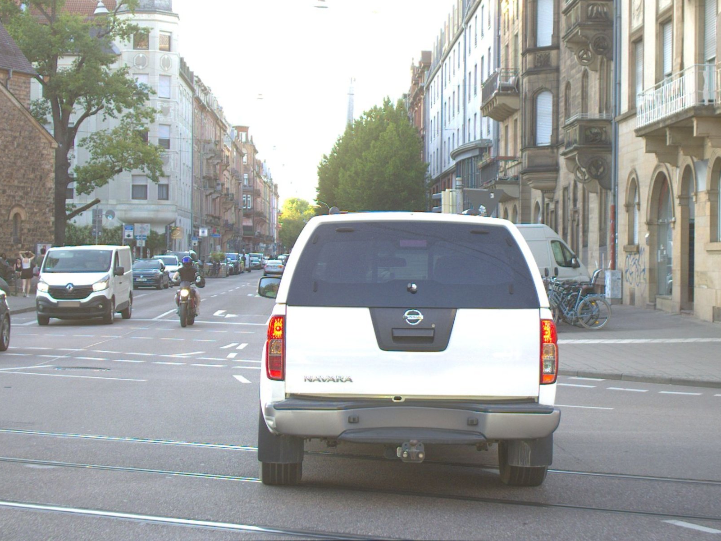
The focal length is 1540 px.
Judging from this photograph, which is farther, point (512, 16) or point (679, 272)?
point (512, 16)

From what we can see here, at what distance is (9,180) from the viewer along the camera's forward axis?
2814 inches

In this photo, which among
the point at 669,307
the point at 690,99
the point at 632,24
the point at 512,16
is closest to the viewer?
the point at 690,99

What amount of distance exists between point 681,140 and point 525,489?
28.9 meters

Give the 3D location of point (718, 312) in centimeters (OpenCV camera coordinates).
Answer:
(797, 92, 3440)

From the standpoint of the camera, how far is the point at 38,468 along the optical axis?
11062 millimetres

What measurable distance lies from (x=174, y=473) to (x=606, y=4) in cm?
3697

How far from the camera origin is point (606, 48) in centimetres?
4566

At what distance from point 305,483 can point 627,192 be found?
120ft

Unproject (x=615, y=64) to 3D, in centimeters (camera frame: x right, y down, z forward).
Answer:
(793, -636, 4805)

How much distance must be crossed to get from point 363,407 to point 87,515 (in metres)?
1.81

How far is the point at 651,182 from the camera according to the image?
42.0 metres

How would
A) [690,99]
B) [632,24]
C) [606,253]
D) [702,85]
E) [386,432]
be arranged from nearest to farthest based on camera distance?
[386,432], [690,99], [702,85], [632,24], [606,253]

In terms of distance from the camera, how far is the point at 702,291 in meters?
37.0

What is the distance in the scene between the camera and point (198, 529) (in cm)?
877

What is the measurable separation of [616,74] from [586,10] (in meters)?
2.32

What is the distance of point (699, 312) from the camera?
121ft

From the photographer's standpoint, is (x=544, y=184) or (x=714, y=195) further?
(x=544, y=184)

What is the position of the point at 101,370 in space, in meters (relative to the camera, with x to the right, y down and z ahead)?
(-3.70, 1.42, 22.04)

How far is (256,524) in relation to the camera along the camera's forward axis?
8.88 m

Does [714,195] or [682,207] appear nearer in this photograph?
[714,195]

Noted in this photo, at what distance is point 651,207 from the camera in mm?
41688

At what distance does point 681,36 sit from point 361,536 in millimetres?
33047
